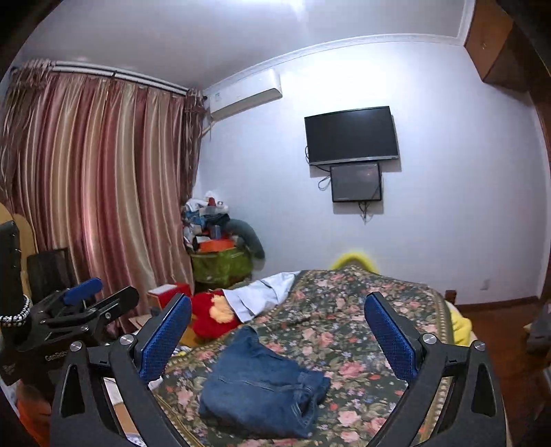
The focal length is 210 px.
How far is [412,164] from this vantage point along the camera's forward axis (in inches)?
52.83

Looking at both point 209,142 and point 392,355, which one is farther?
point 209,142

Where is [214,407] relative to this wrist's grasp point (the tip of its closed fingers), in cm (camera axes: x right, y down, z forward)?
(-13.0, 32.1, 17.6)

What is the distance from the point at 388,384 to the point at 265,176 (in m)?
1.876

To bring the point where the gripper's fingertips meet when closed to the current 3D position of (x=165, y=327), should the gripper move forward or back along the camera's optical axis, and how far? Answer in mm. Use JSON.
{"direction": "back", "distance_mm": 50}

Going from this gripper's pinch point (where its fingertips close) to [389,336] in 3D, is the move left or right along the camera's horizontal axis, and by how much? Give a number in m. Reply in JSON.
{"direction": "right", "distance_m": 0.051}

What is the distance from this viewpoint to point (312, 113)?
5.398ft

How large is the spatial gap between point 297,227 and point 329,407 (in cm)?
162.2

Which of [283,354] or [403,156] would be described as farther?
[403,156]

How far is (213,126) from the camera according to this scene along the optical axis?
2193 millimetres

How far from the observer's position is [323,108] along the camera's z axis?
5.218ft

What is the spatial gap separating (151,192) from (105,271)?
33.25 inches

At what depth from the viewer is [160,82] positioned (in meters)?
1.634

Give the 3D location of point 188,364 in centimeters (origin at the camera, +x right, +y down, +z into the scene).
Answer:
(-25.3, 37.6, 47.4)

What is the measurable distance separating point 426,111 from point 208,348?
204.4 cm

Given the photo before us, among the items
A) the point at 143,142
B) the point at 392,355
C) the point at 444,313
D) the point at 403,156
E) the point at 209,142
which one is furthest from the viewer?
the point at 209,142

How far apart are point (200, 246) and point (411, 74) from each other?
243.7 centimetres

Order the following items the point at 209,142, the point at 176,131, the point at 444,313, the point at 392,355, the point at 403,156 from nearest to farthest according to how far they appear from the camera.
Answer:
1. the point at 392,355
2. the point at 444,313
3. the point at 403,156
4. the point at 176,131
5. the point at 209,142

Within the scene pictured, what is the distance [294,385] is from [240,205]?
75.68 inches

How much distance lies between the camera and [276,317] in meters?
0.748

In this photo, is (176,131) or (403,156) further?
(176,131)

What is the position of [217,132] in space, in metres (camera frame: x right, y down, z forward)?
(-0.686, -1.144, 2.171)

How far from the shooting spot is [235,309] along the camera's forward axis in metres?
0.820

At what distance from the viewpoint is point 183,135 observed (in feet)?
6.683

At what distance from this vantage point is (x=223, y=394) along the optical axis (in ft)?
1.114

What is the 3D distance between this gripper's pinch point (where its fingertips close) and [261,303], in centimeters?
81.8

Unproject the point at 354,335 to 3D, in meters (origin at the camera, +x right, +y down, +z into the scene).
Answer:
(0.236, 0.320, 0.569)
